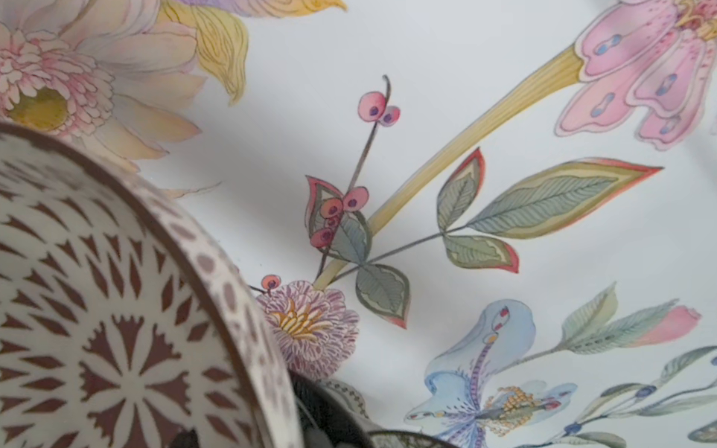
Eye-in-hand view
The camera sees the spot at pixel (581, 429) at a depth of 437mm.
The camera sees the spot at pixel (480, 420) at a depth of 407mm.
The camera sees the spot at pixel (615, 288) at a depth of 327mm.
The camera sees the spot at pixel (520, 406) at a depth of 405mm.
